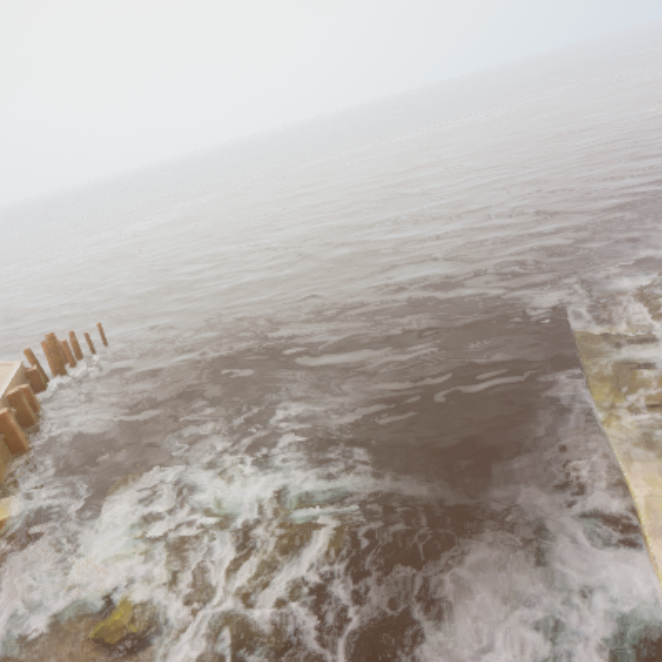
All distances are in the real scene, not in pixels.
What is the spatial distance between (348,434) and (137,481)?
5.64 metres

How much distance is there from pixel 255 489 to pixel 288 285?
17.5 metres

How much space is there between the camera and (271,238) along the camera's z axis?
41659mm

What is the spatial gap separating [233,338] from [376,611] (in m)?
15.9

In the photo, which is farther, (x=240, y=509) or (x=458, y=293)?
(x=458, y=293)

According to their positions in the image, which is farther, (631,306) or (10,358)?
(10,358)

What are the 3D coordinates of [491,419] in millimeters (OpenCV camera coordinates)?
(4005, 2196, 13388)

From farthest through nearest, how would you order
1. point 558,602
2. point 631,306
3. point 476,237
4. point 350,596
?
1. point 476,237
2. point 631,306
3. point 350,596
4. point 558,602

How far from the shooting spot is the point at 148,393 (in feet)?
67.4

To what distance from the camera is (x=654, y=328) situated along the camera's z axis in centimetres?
1372

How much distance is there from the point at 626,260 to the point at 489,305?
18.4 feet

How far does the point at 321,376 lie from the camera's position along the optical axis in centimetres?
1797

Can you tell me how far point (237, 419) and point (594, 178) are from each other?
27.4 m

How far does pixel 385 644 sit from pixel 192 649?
3201 mm

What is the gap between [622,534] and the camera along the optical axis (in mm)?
8933

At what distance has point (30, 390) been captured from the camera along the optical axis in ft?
61.7

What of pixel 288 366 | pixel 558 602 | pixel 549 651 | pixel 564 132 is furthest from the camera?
pixel 564 132

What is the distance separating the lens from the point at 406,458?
1287 cm

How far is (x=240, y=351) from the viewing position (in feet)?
72.0

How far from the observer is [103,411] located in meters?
20.1

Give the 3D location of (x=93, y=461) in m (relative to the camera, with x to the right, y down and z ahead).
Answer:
(-7.41, 4.04, 16.89)

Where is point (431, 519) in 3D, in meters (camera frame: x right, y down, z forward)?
(2.01, 3.75, 10.81)

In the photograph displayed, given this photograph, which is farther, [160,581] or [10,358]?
[10,358]
